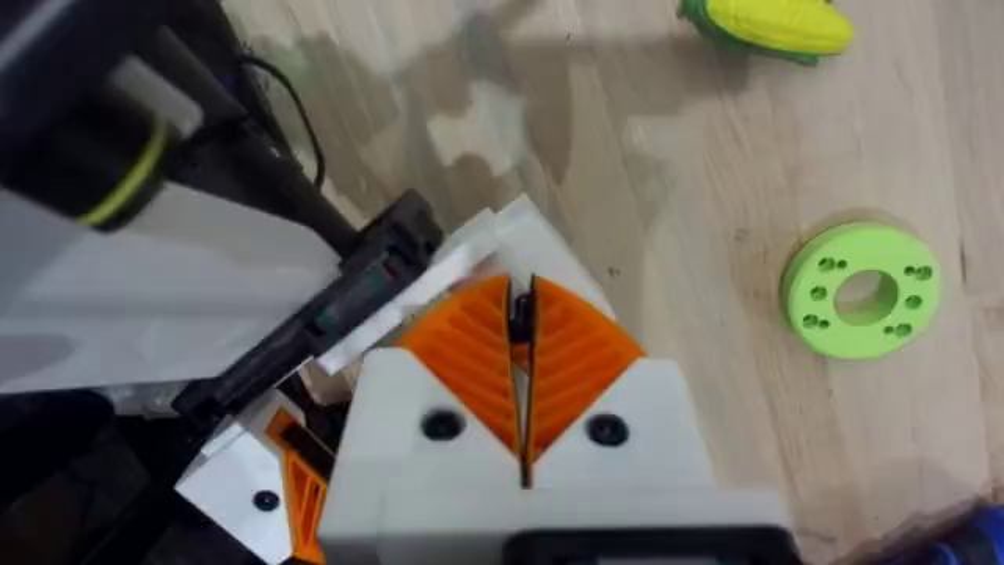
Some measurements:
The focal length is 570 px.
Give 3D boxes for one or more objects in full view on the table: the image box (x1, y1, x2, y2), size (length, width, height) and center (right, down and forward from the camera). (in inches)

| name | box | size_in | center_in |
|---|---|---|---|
| green round disc | [781, 221, 940, 359] | [3.6, 3.4, 0.8] | [8.7, 0.1, 14.1] |

